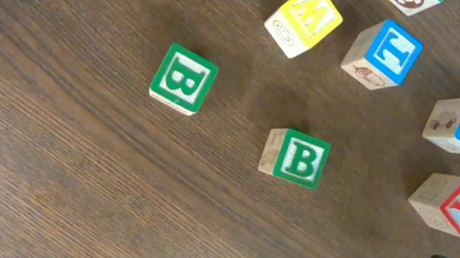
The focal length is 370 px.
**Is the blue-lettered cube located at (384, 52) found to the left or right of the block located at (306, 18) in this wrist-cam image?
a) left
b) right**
b

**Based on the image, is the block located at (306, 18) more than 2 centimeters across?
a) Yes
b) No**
a

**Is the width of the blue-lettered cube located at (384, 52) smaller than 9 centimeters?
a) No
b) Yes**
b

